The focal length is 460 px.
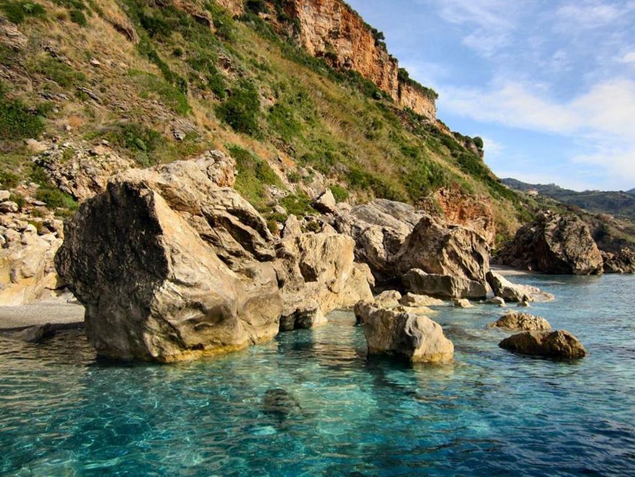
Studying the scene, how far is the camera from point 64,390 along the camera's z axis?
940 cm

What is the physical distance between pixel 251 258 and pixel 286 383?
623 cm

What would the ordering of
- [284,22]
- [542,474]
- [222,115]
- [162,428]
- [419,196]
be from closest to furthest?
[542,474] → [162,428] → [222,115] → [419,196] → [284,22]

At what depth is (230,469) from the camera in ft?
21.4

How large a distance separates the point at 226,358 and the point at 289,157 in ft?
117

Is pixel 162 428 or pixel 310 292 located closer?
pixel 162 428

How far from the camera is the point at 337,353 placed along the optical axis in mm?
13250

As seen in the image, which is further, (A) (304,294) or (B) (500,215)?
(B) (500,215)

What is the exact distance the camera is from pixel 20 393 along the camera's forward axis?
9125mm

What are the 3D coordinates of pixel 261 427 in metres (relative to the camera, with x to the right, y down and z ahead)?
(-0.97, 3.26, 7.89)

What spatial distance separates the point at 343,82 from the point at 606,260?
47970 mm

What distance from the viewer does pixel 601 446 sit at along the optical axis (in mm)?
7219

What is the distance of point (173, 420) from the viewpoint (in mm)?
8117

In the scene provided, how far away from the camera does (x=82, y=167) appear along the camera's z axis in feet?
90.4

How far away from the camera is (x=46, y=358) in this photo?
1162 centimetres

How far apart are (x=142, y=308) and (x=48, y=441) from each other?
427cm

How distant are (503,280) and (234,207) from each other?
18646 millimetres

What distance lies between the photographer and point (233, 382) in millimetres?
10234

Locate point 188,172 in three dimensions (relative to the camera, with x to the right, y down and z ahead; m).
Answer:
(-4.49, -2.28, 15.95)

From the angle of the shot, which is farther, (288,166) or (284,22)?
(284,22)

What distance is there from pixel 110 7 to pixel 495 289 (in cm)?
4223

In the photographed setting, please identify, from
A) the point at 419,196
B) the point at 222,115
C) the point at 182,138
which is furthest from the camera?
the point at 419,196

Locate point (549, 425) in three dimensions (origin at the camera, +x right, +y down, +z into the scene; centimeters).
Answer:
(409, 329, 808)
